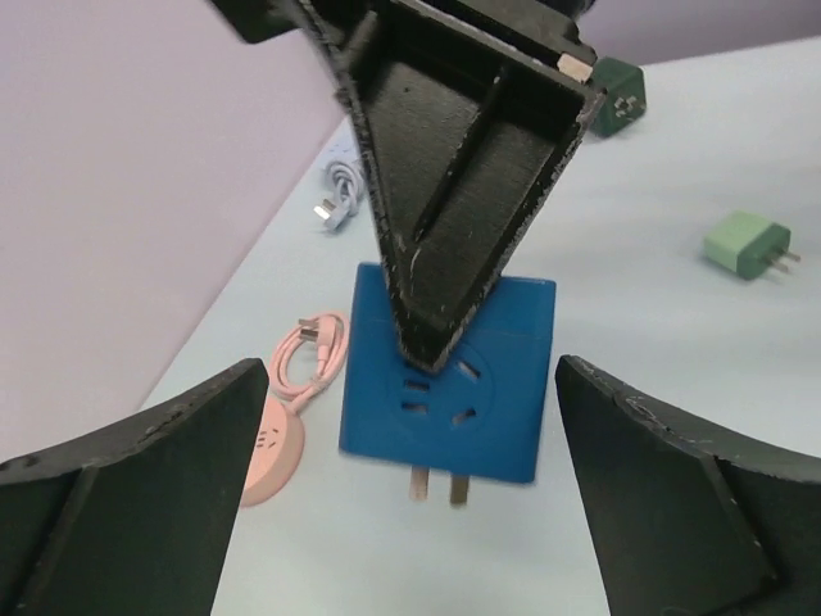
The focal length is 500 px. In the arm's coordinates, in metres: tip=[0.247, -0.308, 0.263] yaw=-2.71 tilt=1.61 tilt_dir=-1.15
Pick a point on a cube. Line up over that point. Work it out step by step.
Cube: at (449, 386)
Where the gripper would land: (408, 371)
Error right in the image ≈ 0.011 m
Error up in the image ≈ -0.006 m
Image right, in the arm's axes = (cos(yaw), sin(yaw)) = (cos(-2.71), sin(-2.71)) = (-0.908, -0.418)
Image up, in the arm's axes = (-sin(yaw), cos(yaw)) = (0.418, -0.908)
Move = error right · image right + error up · image up = 0.011 · (-0.908, -0.418) + (-0.006) · (0.418, -0.908) = (-0.012, 0.001) m
Target = tip + move = (0.247, -0.308) + (-0.012, 0.001) = (0.235, -0.307) m
Length of the move = √((-0.012)² + 0.001²) = 0.012 m
Lined up already (within 0.02 m)? 0.012 < 0.02, so yes
